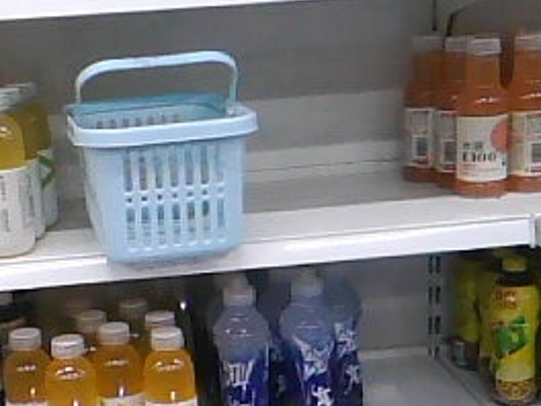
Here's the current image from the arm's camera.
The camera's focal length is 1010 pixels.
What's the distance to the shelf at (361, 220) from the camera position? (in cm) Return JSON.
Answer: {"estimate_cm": 122.8}
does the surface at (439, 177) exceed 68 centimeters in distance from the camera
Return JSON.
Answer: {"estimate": true}
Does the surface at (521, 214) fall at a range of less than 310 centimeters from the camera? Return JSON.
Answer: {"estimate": true}
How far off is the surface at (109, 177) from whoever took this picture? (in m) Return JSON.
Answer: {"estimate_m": 1.043}
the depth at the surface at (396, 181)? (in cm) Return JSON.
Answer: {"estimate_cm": 144.5}
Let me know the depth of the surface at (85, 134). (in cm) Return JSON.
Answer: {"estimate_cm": 102.6}
